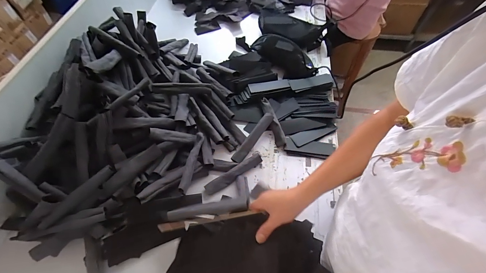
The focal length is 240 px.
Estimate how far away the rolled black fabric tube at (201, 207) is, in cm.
53.6
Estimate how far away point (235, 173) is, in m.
0.692
